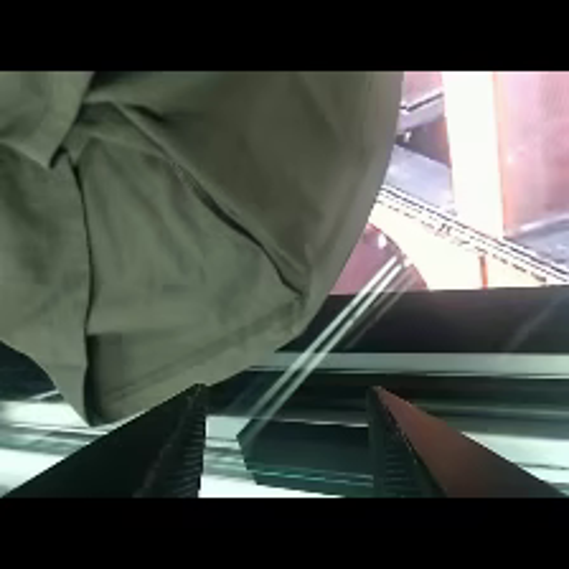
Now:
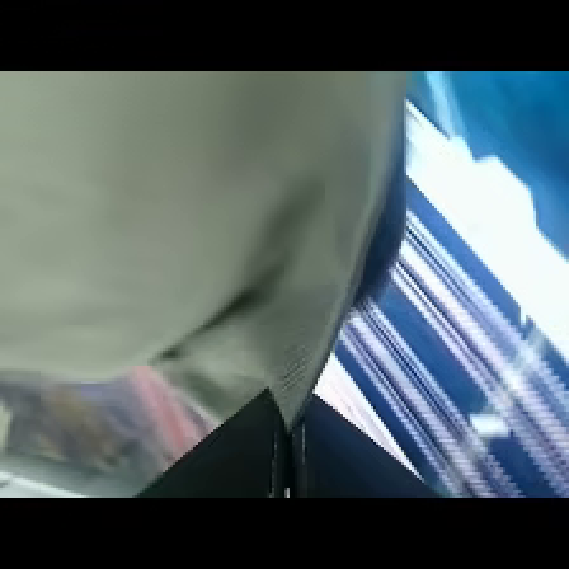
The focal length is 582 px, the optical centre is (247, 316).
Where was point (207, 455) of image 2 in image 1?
on the gripper
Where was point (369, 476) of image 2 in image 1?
on the gripper
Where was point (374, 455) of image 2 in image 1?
on the gripper
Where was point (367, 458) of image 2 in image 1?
on the gripper
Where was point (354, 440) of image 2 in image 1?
on the gripper
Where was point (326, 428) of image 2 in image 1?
on the gripper
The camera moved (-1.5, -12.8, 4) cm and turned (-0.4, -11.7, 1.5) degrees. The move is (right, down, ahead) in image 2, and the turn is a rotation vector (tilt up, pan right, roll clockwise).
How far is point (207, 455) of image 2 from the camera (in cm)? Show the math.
In image 1: it moves with the camera, so can't triangulate
Estimated depth ≈ 11.5 cm
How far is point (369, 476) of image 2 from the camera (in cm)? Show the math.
In image 1: it moves with the camera, so can't triangulate
Estimated depth ≈ 10.8 cm
